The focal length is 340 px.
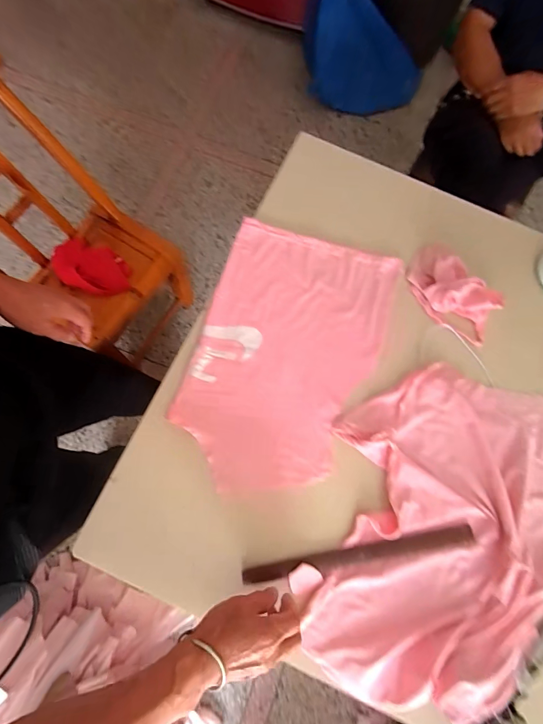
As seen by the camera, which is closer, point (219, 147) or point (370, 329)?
point (370, 329)

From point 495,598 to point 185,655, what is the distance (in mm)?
405

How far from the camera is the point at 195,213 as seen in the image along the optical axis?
52.08 inches

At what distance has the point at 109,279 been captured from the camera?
89.0 cm

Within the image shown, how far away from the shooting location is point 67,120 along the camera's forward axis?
135.4 centimetres

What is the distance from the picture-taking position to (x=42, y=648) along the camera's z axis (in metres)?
0.76

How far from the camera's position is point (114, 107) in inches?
53.77

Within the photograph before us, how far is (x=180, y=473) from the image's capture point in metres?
0.48

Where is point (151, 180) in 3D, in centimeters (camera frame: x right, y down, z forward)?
(-45.5, -68.3, 132.1)

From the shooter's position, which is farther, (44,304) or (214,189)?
(214,189)

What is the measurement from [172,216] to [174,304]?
1.215ft

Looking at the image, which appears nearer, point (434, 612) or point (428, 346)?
point (434, 612)

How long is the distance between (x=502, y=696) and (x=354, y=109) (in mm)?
1790

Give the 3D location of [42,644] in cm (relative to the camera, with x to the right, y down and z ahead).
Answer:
(-53.3, 66.0, 76.6)

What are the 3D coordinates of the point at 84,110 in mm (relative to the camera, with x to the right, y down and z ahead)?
(-727, -976, 1364)

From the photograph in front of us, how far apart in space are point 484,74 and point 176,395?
3.316ft

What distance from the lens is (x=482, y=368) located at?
54.8 centimetres

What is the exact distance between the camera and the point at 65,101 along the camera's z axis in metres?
1.36

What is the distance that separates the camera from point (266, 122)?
136.5 centimetres

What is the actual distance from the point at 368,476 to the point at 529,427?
0.884 ft

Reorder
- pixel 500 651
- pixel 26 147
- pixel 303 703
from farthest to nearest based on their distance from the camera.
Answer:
pixel 26 147
pixel 303 703
pixel 500 651

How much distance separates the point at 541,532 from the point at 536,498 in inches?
1.80

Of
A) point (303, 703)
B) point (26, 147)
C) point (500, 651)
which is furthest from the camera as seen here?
point (26, 147)
